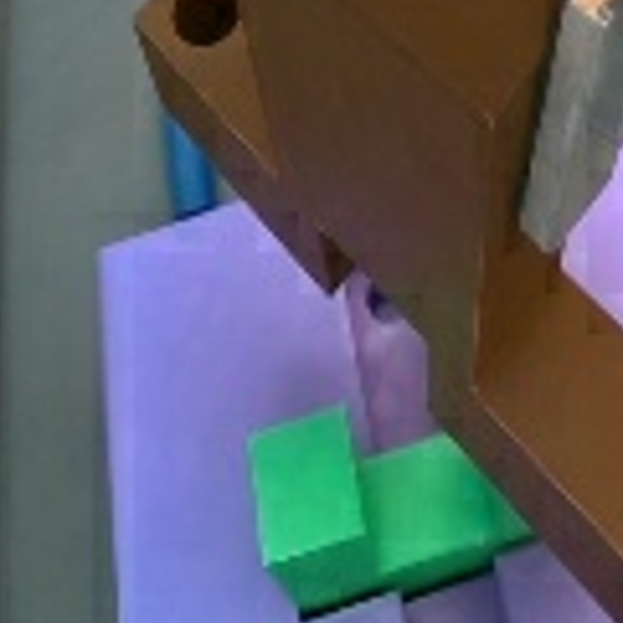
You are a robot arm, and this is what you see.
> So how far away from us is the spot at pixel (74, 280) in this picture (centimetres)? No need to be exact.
41 centimetres.
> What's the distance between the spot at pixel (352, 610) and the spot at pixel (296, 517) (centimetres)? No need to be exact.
5 centimetres.
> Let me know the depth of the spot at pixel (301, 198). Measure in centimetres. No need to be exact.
21 centimetres.
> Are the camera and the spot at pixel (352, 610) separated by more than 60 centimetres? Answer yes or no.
No.
